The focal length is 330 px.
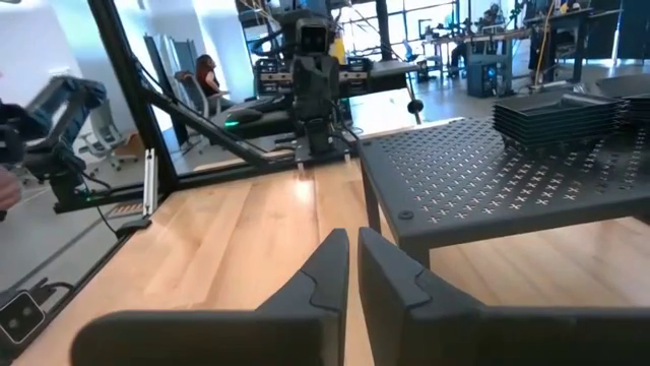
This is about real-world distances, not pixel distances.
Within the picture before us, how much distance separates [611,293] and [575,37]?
4.653m

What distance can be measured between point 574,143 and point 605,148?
0.089ft

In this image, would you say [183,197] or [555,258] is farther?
[183,197]

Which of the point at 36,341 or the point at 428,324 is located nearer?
the point at 428,324

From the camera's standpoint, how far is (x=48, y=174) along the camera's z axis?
0.727 m

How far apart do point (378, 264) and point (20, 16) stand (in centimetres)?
513.0

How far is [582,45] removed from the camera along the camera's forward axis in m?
3.668

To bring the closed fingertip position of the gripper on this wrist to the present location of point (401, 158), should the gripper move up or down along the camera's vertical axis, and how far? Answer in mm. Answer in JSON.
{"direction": "up", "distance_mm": 44}

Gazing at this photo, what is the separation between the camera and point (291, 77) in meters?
0.515

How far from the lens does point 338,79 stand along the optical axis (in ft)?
1.674

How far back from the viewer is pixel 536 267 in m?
0.335

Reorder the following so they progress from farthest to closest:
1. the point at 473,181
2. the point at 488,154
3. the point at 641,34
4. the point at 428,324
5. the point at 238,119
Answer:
the point at 641,34 → the point at 238,119 → the point at 488,154 → the point at 473,181 → the point at 428,324

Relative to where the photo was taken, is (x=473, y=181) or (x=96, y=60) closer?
(x=473, y=181)

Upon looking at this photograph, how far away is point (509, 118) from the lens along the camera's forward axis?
0.255 metres

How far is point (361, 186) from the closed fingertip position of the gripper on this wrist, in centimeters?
49.3

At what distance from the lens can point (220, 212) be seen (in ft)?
1.969

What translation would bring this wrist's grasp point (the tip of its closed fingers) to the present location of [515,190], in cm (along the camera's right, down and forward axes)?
(11.4, -1.5, 10.1)

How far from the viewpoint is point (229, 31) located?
4078mm

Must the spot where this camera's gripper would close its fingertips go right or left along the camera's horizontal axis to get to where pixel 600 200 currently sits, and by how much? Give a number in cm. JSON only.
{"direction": "right", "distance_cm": 14.7}

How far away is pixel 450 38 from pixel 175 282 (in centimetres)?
469.5

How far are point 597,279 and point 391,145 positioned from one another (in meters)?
0.231

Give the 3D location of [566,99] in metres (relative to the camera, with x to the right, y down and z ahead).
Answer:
(0.197, -0.070, 0.264)

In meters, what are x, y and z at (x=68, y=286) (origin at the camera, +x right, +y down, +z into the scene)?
(-0.350, 0.138, 0.449)

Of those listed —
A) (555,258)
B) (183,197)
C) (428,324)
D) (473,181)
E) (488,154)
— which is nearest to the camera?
(428,324)

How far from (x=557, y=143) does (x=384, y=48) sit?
1.238 metres

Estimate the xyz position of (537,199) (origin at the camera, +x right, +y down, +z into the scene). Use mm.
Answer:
(130, 8, 197)

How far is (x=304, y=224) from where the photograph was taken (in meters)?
0.507
